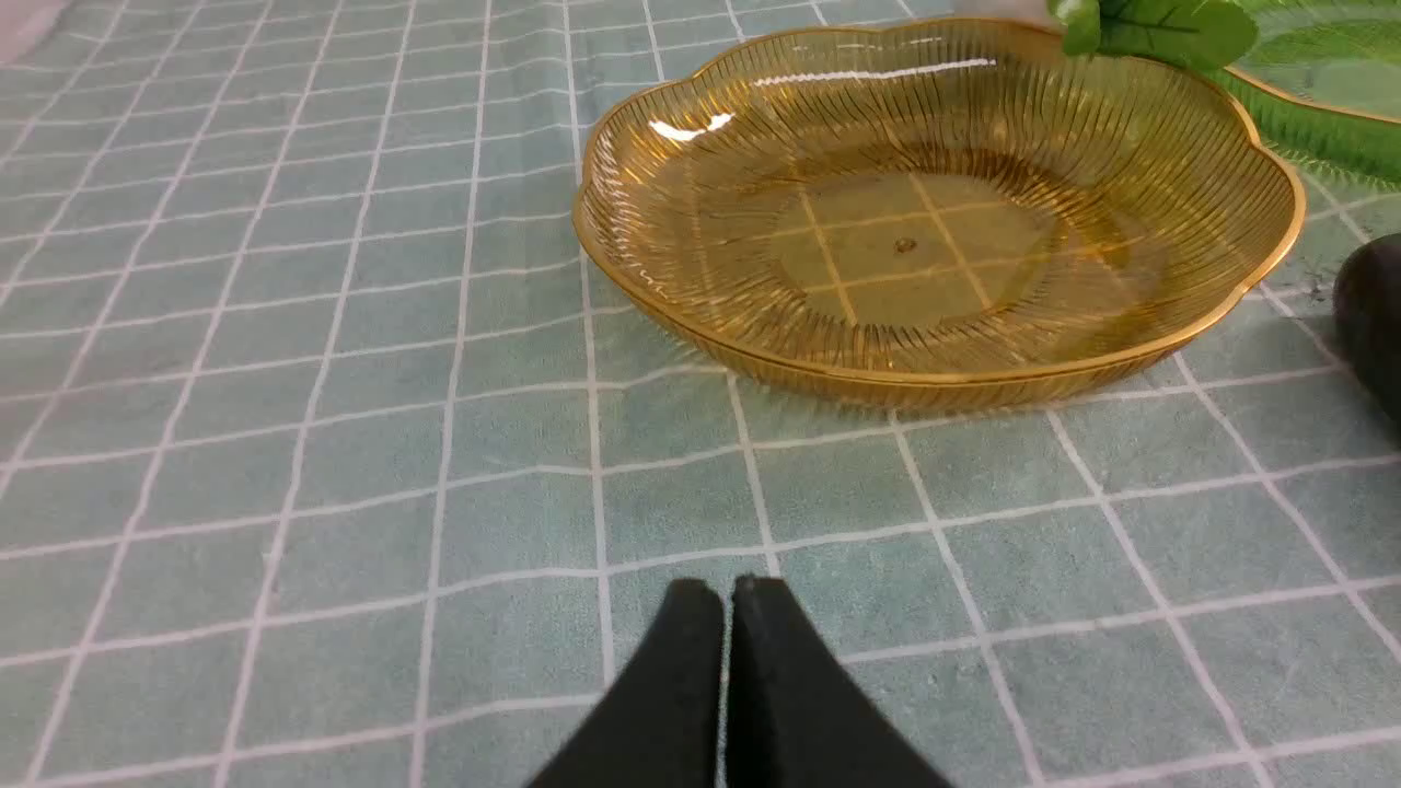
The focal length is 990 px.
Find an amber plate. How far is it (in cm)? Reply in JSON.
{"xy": [899, 218], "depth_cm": 39.8}
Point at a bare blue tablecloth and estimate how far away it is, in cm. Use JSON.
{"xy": [274, 384], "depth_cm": 35.1}
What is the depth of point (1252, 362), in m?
0.321
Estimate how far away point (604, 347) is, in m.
0.352
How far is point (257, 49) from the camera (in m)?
0.586
